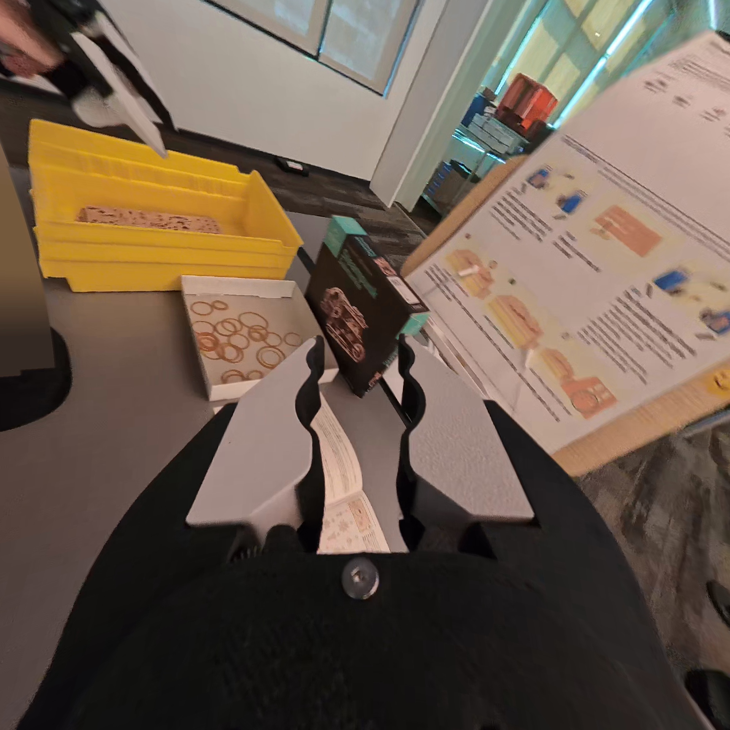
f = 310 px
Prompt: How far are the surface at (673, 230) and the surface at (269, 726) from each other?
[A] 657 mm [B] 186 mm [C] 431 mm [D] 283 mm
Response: C

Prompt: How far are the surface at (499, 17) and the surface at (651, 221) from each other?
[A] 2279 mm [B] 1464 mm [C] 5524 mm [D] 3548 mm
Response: D

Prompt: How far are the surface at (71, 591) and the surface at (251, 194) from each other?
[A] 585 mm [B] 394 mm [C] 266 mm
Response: A

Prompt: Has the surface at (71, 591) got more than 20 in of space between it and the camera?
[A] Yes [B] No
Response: B

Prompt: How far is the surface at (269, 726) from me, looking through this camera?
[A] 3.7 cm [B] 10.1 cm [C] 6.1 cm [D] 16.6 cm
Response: A

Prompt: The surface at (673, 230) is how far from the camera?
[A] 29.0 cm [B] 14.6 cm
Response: A

